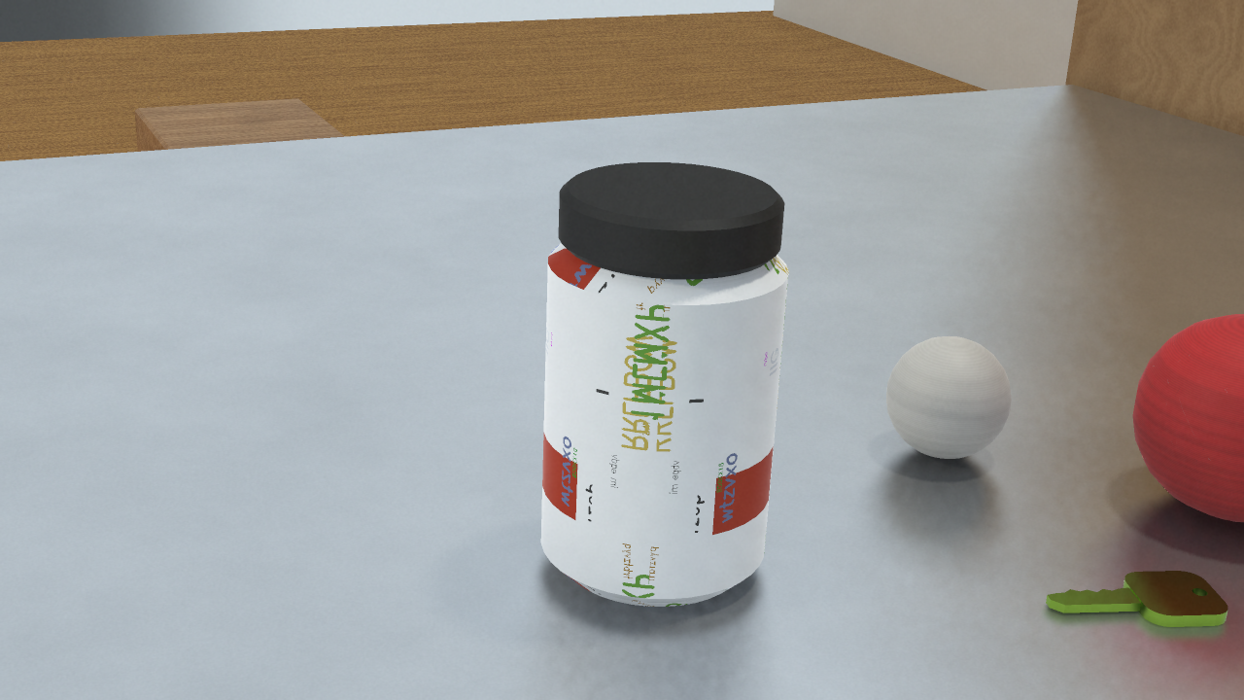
Prompt: depth from camera for the ball at x=949, y=397
A) 48 cm
B) 11 cm
C) 5 cm
D) 23 cm
Response: A

Prompt: What's the distance from my viewpoint to the jar at x=662, y=380?
A) 22 cm
B) 38 cm
C) 65 cm
Response: B

Prompt: Which one's further back, pixel x=293, y=291 or pixel x=756, y=465?
A) pixel x=756, y=465
B) pixel x=293, y=291
Response: B

Prompt: Find the distance between pixel x=443, y=400 and the camera.
A) 53 cm
B) 78 cm
C) 116 cm
Response: A

Prompt: What depth does the camera see the key at x=1152, y=599 at?
A) 41 cm
B) 24 cm
Response: A

